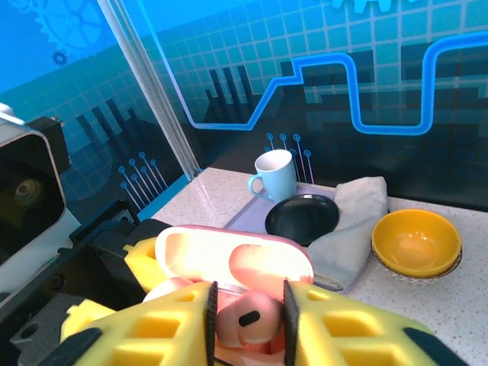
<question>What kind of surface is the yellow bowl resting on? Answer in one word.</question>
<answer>Countertop</answer>
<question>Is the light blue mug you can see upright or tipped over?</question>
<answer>It's upright</answer>
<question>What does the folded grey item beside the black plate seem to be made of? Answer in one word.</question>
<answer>Fabric</answer>
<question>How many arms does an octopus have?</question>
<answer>Eight arms</answer>
